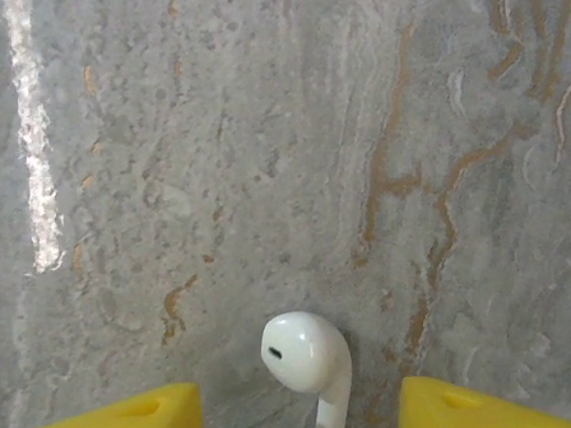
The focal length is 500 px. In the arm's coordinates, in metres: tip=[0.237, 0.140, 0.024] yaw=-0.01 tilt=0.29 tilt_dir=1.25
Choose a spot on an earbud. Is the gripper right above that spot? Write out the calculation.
Earbud: at (306, 352)
Going straight down, the gripper lands at: (299, 391)
Error right in the picture ≈ 0.001 m
Error up in the picture ≈ 0.009 m
Picture right, in the arm's axes = (cos(yaw), sin(yaw)) = (cos(-0.01), sin(-0.01)) = (1.000, -0.010)
Picture up, in the arm's axes = (-sin(yaw), cos(yaw)) = (0.010, 1.000)
Move = error right × picture right + error up × picture up = 0.001 × (1.000, -0.010) + 0.009 × (0.010, 1.000) = (0.001, 0.009) m
Goal = tip + move = (0.237, 0.140) + (0.001, 0.009) = (0.238, 0.149) m
Length of the move = √(0.001² + 0.009²) = 0.009 m
Lined up (within 0.02 m)? 0.009 < 0.02, so yes
